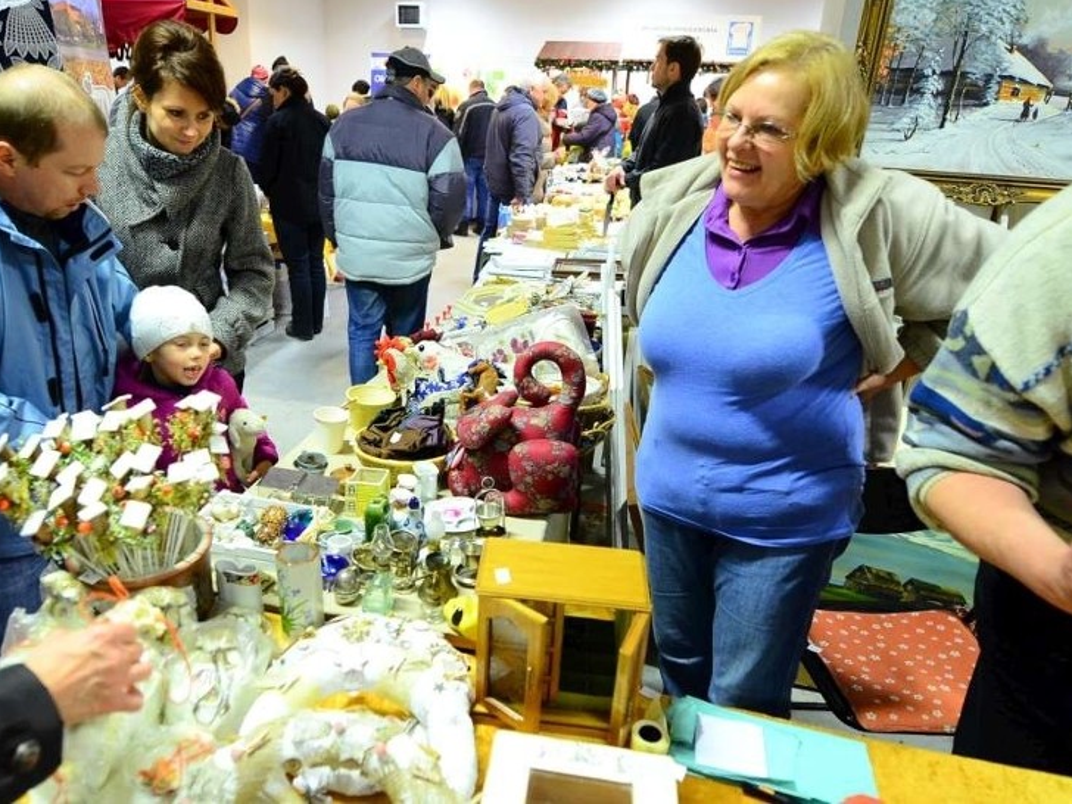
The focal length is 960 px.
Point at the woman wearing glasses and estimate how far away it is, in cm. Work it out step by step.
Position in the image: (775, 361)
Edge pixels: (722, 703), (828, 37)
Size in pixels = √((828 − 722)² + (703 − 37)²) = 674 px
Actual size ≈ 106.0 cm
Distance from the camera = focal length × actual size ÷ size in pixels = 960 × 106.0 ÷ 674 = 151.0 cm
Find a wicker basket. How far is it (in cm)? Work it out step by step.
Position in the image: (180, 570)
Edge pixels: (67, 567), (211, 564)
Size in pixels = √((211 − 67)² + (567 − 564)²) = 144 px
Actual size ≈ 20.3 cm
Distance from the camera = focal length × actual size ÷ size in pixels = 960 × 20.3 ÷ 144 = 135.3 cm
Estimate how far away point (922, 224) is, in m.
1.488
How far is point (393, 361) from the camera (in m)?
2.516
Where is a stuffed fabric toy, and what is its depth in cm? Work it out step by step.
Position in the image: (524, 438)
Edge pixels: (505, 511), (566, 346)
Size in pixels = √((566 − 505)² + (511 − 346)²) = 176 px
Actual size ≈ 37.1 cm
Distance from the camera = focal length × actual size ÷ size in pixels = 960 × 37.1 ÷ 176 = 202.4 cm
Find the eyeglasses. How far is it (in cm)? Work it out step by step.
Position in the image: (754, 131)
Edge pixels: (719, 124), (794, 137)
Size in pixels = √((794 − 719)² + (137 − 124)²) = 76 px
Actual size ≈ 11.3 cm
Distance from the camera = focal length × actual size ÷ size in pixels = 960 × 11.3 ÷ 76 = 142.7 cm
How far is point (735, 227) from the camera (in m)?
1.538
